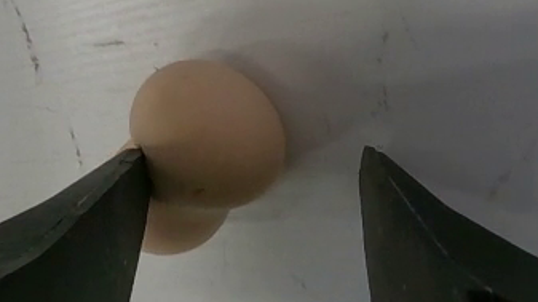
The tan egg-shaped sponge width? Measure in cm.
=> 3.7
